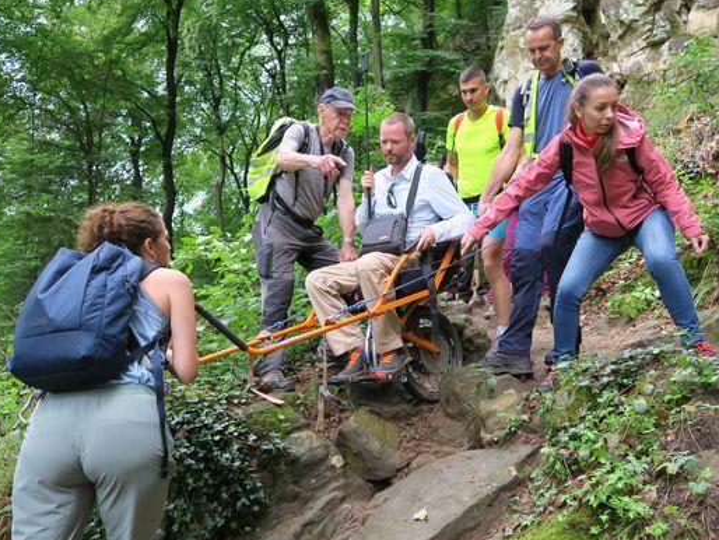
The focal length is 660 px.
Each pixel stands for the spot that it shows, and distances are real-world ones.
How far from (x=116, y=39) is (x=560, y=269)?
15153 mm

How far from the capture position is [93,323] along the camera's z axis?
2.47m

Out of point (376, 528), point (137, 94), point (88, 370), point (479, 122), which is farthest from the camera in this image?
point (137, 94)

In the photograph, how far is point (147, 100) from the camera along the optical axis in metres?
17.8

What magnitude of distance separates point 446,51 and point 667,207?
15.3m

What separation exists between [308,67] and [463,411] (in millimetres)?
12183

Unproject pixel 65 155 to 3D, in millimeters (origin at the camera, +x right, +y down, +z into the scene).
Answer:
(-7356, -2846, 16345)

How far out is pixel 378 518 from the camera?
3.94m

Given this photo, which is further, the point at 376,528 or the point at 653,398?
the point at 376,528

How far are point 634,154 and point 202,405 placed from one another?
3182 millimetres

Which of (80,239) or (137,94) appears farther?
(137,94)

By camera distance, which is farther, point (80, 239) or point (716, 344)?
point (716, 344)

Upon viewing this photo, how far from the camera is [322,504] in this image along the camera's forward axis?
4.33 metres

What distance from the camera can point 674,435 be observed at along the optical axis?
9.97 ft

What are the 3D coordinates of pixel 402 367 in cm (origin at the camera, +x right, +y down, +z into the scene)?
(31, 70, 477)

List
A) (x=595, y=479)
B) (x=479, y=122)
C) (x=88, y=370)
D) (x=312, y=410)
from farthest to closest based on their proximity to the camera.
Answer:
(x=479, y=122), (x=312, y=410), (x=595, y=479), (x=88, y=370)

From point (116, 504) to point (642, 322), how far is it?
16.3ft

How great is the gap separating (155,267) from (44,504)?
3.39ft

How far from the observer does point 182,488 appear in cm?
426

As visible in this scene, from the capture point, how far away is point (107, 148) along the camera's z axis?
698 inches

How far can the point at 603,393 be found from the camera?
11.3 ft

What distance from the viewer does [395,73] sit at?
17.5 metres

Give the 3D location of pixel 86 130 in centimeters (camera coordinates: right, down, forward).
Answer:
(-716, -364, 1715)
